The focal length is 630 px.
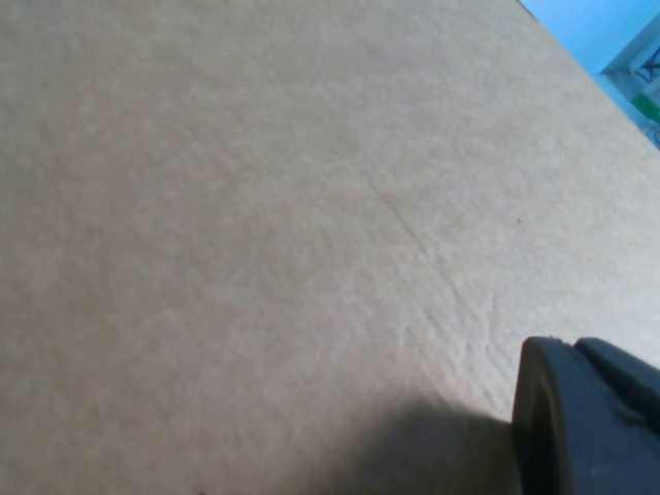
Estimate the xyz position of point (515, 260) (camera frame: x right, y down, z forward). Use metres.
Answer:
(0.046, 0.002, 0.157)

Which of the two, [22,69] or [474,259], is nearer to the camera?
[22,69]

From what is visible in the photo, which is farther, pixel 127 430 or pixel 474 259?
pixel 474 259

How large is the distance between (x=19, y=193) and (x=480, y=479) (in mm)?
91

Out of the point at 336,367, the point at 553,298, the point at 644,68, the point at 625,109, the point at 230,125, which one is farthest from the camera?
the point at 644,68

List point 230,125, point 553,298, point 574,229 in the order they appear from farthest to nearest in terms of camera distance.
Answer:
point 574,229
point 553,298
point 230,125

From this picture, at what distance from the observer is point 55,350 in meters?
0.088

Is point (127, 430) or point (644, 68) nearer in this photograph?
point (127, 430)

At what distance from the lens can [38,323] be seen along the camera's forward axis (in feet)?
0.292

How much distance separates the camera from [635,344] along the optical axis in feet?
0.534

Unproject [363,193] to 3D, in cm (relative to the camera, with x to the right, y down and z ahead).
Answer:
(0.7, -1.4, 14.2)

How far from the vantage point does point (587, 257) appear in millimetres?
174

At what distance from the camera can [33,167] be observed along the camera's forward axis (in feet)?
0.337

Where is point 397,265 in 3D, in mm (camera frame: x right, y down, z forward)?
(14, 3, 134)

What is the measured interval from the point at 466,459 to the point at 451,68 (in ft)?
0.418

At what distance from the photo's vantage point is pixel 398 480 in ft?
0.341

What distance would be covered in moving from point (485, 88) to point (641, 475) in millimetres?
150

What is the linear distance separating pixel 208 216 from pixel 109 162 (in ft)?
0.063

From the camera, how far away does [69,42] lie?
122mm

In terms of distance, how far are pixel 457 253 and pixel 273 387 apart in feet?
0.207

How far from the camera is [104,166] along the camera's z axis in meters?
0.110

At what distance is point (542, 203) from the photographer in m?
0.179

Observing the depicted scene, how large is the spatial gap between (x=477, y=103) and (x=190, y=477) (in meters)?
0.146
